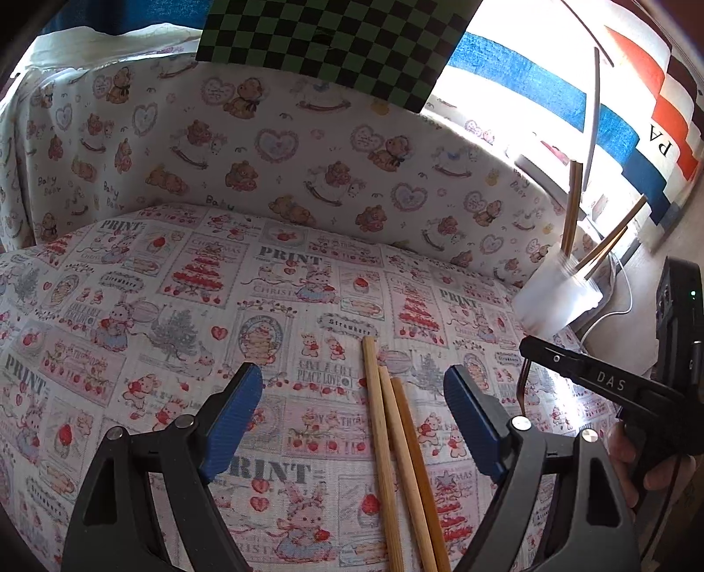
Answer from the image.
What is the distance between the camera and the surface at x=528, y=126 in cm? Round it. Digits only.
28
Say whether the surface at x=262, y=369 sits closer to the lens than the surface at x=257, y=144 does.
Yes.
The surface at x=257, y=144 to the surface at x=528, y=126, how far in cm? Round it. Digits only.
37
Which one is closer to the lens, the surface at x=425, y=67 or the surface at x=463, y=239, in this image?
surface at x=425, y=67
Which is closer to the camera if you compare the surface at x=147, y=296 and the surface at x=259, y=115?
surface at x=147, y=296
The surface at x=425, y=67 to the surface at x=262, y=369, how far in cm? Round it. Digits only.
23
